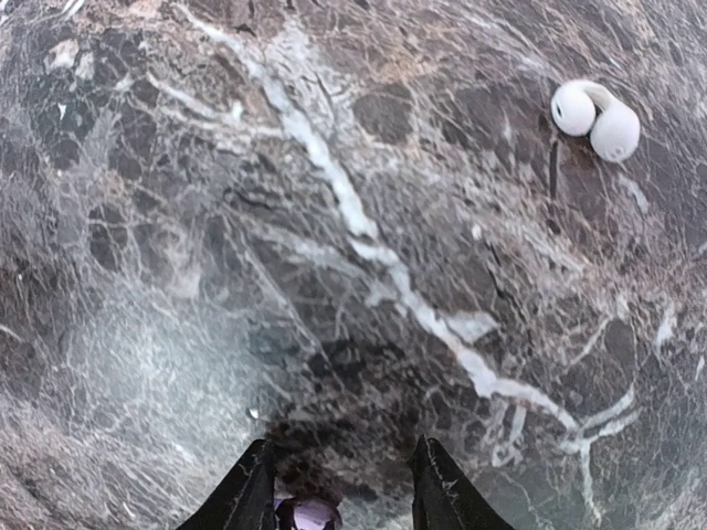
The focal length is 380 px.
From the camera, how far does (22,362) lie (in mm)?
96

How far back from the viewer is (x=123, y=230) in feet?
0.307

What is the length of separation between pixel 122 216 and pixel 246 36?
0.061 meters

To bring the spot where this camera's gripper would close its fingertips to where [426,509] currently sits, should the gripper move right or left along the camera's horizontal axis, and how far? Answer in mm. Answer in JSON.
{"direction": "right", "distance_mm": 21}

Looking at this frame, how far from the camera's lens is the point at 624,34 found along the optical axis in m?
0.088

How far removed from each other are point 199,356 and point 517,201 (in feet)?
0.310

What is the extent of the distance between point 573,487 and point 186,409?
12.8cm

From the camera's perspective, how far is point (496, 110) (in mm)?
91

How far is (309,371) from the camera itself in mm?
95

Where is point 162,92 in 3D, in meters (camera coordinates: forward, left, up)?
(0.092, 0.051, 0.049)

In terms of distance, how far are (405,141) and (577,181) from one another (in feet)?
0.168

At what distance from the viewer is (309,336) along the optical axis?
95mm

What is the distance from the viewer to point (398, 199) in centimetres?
9.3

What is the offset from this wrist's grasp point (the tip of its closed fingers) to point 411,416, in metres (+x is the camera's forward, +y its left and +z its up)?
(0.002, -0.018, 0.011)

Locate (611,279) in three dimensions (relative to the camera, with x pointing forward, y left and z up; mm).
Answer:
(93, -80, -4)

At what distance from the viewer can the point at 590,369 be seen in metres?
0.095

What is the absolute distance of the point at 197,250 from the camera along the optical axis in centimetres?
9.4

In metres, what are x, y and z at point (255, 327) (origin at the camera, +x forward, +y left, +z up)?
(0.095, 0.022, -0.016)

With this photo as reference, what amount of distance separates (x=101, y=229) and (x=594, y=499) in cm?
18.6

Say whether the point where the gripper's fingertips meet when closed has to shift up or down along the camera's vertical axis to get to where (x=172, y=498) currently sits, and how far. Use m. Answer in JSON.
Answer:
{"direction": "down", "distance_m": 0.023}

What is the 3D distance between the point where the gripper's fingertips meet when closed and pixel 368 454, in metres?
0.007
